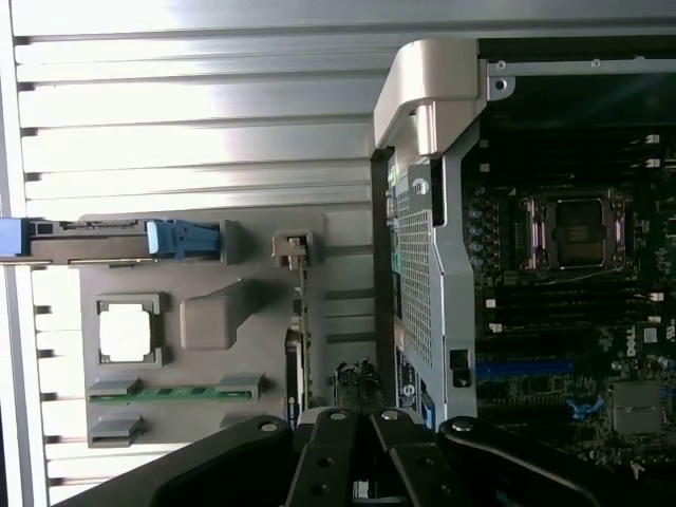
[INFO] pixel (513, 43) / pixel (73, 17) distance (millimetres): 379
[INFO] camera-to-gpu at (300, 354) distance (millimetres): 299
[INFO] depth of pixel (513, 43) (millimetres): 208
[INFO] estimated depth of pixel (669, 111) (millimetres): 324
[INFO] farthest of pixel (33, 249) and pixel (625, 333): pixel (625, 333)
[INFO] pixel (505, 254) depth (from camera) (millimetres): 360
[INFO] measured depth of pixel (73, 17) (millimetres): 369
